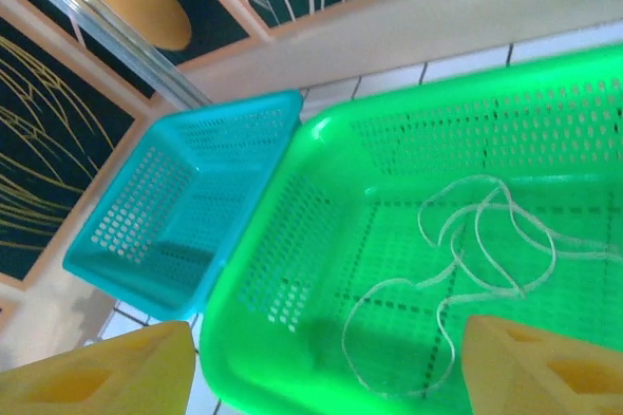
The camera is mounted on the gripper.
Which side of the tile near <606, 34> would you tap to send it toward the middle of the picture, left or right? Right
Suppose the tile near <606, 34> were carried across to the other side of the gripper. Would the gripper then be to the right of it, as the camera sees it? Yes
